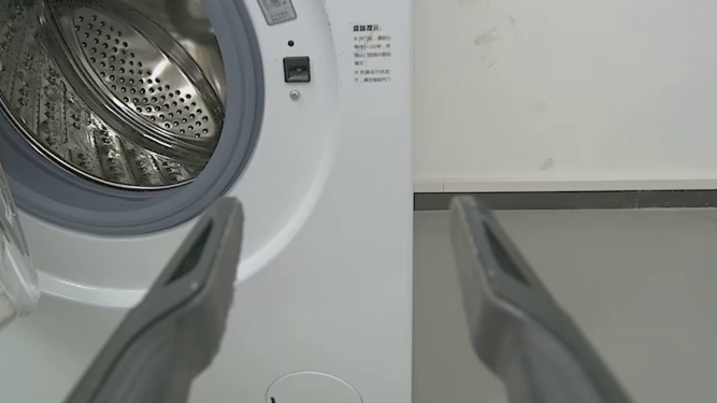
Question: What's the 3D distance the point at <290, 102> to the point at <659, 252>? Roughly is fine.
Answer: Around 85 cm.

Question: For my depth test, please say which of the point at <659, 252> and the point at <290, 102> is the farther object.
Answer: The point at <659, 252>.

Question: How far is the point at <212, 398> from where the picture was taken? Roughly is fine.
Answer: Around 64 cm.

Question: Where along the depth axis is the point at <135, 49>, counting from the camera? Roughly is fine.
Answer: Around 84 cm.

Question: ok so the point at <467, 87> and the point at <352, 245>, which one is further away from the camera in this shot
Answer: The point at <467, 87>.

